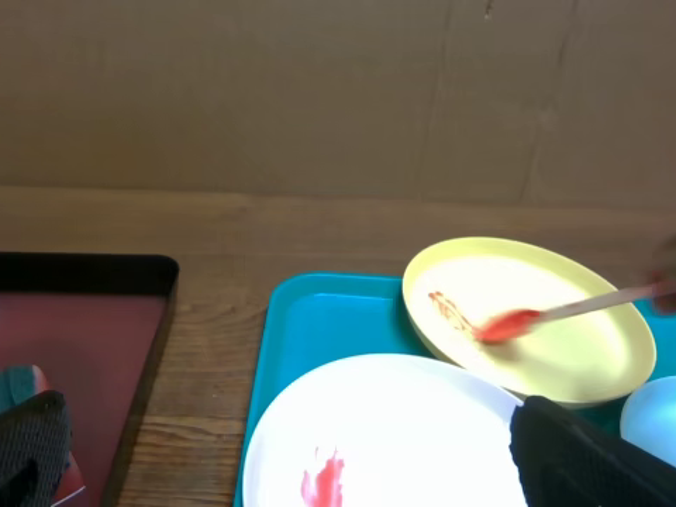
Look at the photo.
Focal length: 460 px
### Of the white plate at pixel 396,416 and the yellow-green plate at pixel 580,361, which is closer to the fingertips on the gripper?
white plate

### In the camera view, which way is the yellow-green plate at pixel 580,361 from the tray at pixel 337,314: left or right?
right

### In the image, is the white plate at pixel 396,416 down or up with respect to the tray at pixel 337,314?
down

